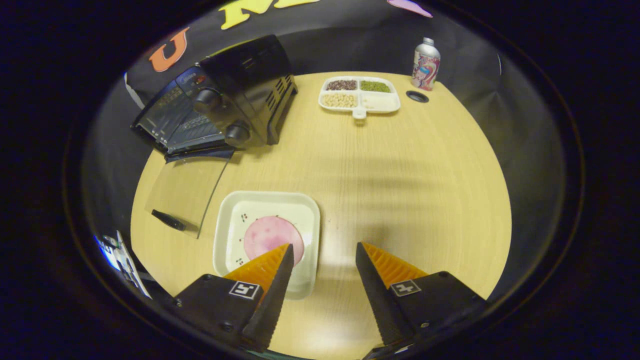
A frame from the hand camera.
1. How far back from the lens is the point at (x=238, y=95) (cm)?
15.0cm
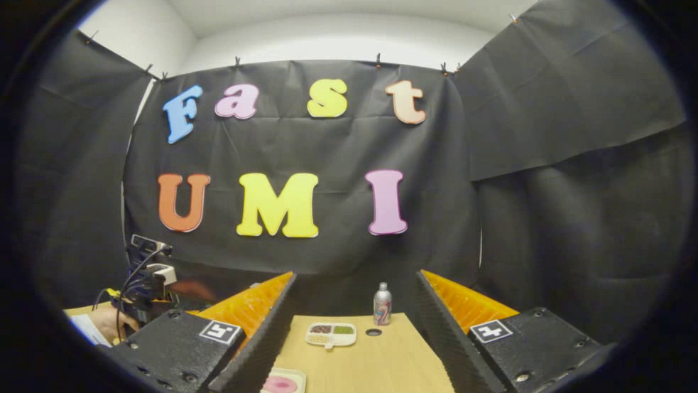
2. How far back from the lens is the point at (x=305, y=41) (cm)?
113.1cm
